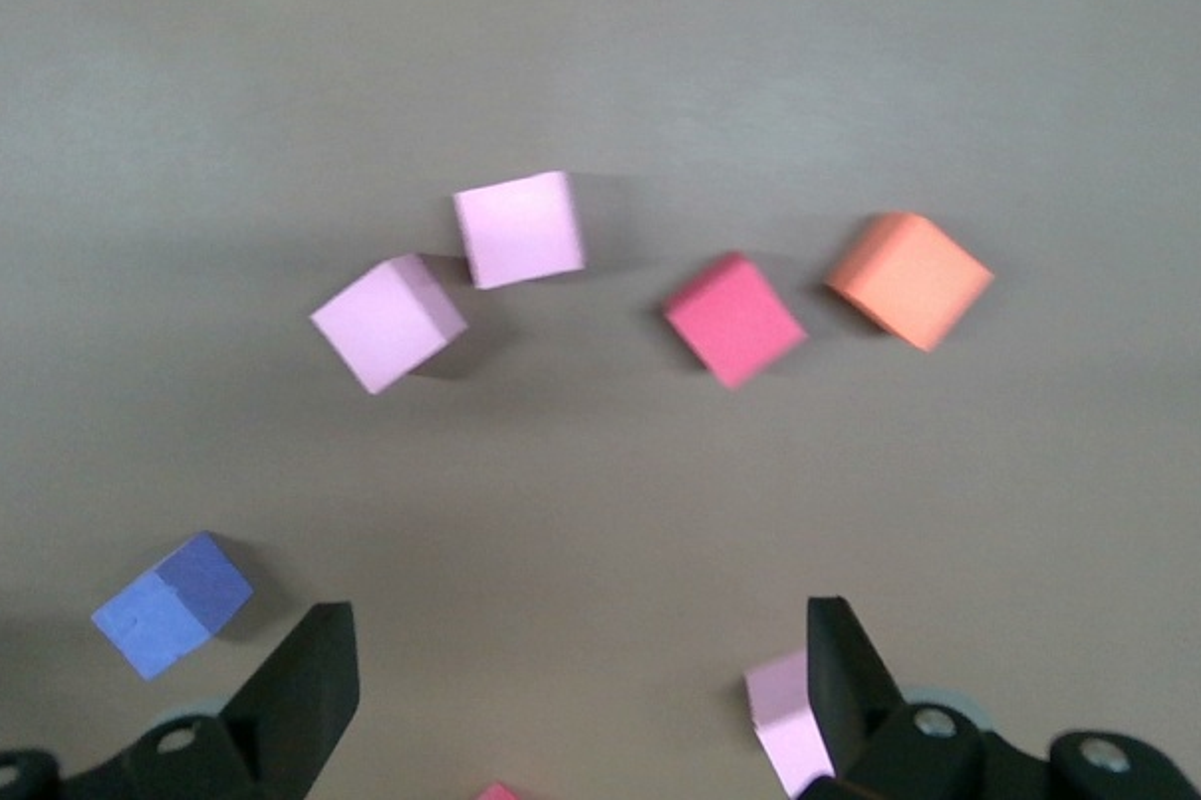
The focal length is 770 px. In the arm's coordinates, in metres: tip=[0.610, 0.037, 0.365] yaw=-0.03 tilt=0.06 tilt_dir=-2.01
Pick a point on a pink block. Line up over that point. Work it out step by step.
Pink block: pixel (394, 318)
Spot straight below the gripper: (626, 320)
Error right in the image ~ -0.138 m
Error up in the image ~ 0.014 m
Image right, in the arm's axes = (cos(yaw), sin(yaw)) = (cos(-0.03), sin(-0.03)) = (1.000, -0.030)
Image up, in the arm's axes = (-sin(yaw), cos(yaw)) = (0.030, 1.000)
Move = error right * image right + error up * image up = -0.138 * (1.000, -0.030) + 0.014 * (0.030, 1.000) = (-0.138, 0.018) m
Goal = tip + move = (0.610, 0.037) + (-0.138, 0.018) = (0.472, 0.055) m
Distance to move = sqrt((-0.138)**2 + 0.018**2) = 0.139 m
Already lined up (within 0.02 m)? 0.139 >= 0.02, so no
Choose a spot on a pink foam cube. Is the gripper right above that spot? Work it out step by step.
Pink foam cube: pixel (785, 725)
Spot straight below the gripper: (626, 320)
Error right in the image ~ 0.106 m
Error up in the image ~ -0.275 m
Image right, in the arm's axes = (cos(yaw), sin(yaw)) = (cos(-0.03), sin(-0.03)) = (1.000, -0.030)
Image up, in the arm's axes = (-sin(yaw), cos(yaw)) = (0.030, 1.000)
Move = error right * image right + error up * image up = 0.106 * (1.000, -0.030) + (-0.275) * (0.030, 1.000) = (0.098, -0.278) m
Goal = tip + move = (0.610, 0.037) + (0.098, -0.278) = (0.708, -0.241) m
Distance to move = sqrt(0.098**2 + (-0.278)**2) = 0.295 m
Lined up (within 0.02 m)? 0.295 >= 0.02, so no
